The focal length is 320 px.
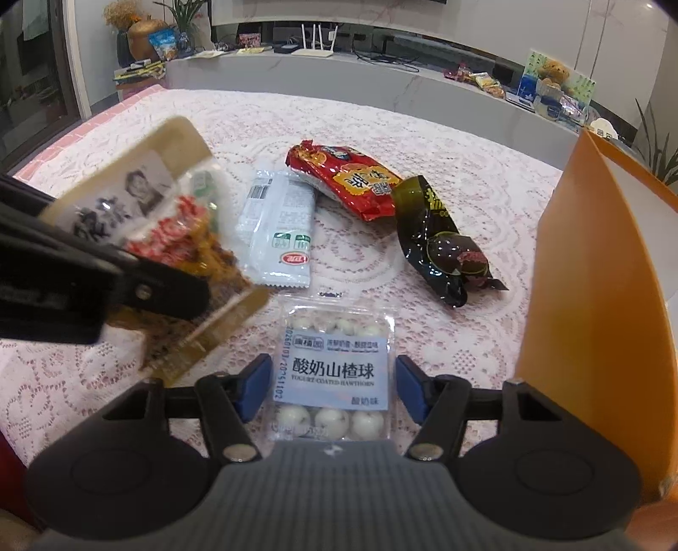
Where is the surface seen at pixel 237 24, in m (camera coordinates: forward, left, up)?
(1.382, 0.601, 1.615)

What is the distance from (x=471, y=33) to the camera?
1040mm

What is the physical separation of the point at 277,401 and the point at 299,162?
18.9 cm

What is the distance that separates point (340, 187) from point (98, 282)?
0.185 meters

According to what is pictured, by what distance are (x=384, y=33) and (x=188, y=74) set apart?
1.142 meters

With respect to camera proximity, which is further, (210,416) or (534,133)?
(534,133)

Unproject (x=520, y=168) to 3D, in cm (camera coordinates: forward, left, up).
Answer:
(35.4, -25.0, 16.0)

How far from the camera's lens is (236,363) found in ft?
0.540

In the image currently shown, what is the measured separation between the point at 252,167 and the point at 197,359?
0.217 meters

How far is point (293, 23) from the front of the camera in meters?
1.287

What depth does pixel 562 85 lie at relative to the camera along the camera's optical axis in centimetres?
97.5

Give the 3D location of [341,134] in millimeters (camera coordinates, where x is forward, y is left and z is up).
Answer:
(355, -8, 185)

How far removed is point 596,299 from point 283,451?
13.5cm

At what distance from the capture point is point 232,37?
1.453 meters

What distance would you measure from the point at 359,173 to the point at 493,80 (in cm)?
144.1

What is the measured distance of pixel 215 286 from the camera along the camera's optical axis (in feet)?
0.445

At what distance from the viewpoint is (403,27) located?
3.767 feet

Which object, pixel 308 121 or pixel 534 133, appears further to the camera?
pixel 534 133

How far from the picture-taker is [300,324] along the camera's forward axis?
5.73 inches

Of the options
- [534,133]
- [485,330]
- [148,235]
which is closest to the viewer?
[148,235]

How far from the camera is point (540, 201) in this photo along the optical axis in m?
0.302

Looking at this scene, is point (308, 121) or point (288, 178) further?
point (308, 121)

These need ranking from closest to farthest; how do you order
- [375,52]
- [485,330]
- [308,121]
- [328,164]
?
[485,330]
[328,164]
[308,121]
[375,52]
